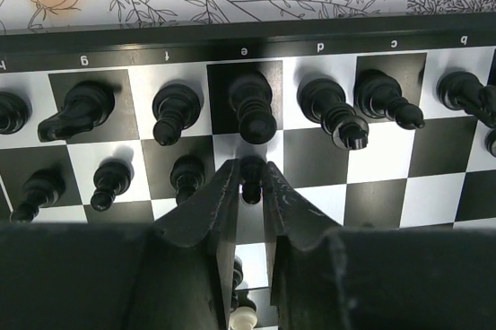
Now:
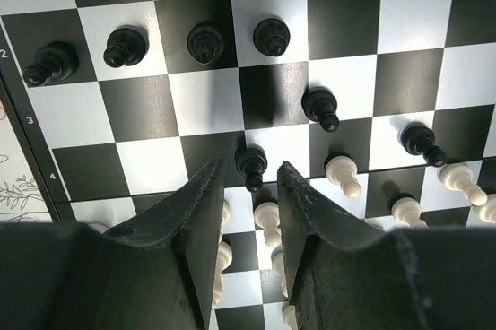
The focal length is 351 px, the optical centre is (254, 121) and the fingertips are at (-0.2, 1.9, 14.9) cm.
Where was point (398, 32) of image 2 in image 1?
[366, 166]
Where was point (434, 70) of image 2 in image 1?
[398, 195]
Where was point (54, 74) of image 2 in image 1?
[41, 206]
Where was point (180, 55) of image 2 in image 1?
[163, 184]
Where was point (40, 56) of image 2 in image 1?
[28, 189]
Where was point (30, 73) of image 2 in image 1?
[18, 215]
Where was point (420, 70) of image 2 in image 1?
[385, 196]
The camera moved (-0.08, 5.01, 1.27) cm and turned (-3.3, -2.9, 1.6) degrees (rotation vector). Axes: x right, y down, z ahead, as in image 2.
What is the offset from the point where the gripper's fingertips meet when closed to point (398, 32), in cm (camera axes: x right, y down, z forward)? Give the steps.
Same point in image 1: (366, 166)
Lens distortion: small
Corrected for the turn = (366, 166) rotated by (3.3, 2.9, -1.6) degrees = (386, 143)
Disparity in y = 143 − 32 = 111 px
Pixels from centre = 143 − 121 = 22 px
Depth = (focal length × move down − pixels from centre × move ahead) ÷ disparity = (351 × 5.01 − 22 × 1.27) ÷ 111 = (1758.51 − 27.94) ÷ 111 = 1730.57 ÷ 111 = 15.6 cm
Right of the camera = (x − centre x) × depth ÷ focal length = (398 − 254) × 15.6 ÷ 351 = 6.4 cm
Down from the camera = (y − centre y) × depth ÷ focal length = (32 − 121) × 15.6 ÷ 351 = -4.0 cm
From the fingertips = (right, down, depth) − fingertips = (6.4, -4.0, 15.6) − (-0.2, 1.9, 14.9) = (6.6, -5.9, 0.7) cm
Between the fingers? no
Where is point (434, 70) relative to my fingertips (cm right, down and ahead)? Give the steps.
Same point in image 1: (398, 195)
Lens distortion: small
Corrected for the turn = (398, 195) rotated by (3.3, 2.9, -1.6) degrees = (419, 171)
Disparity in y = 171 − 70 = 101 px
Pixels from centre = 171 − 121 = 50 px
Depth = (focal length × move down − pixels from centre × move ahead) ÷ disparity = (351 × 5.01 − 50 × 1.27) ÷ 101 = (1758.51 − 63.5) ÷ 101 = 1695.01 ÷ 101 = 16.8 cm
Right of the camera = (x − centre x) × depth ÷ focal length = (434 − 254) × 16.8 ÷ 351 = 8.6 cm
Down from the camera = (y − centre y) × depth ÷ focal length = (70 − 121) × 16.8 ÷ 351 = -2.4 cm
From the fingertips = (right, down, depth) − fingertips = (8.6, -2.4, 16.8) − (-0.2, 1.9, 14.9) = (8.8, -4.3, 1.9) cm
Between the fingers? no
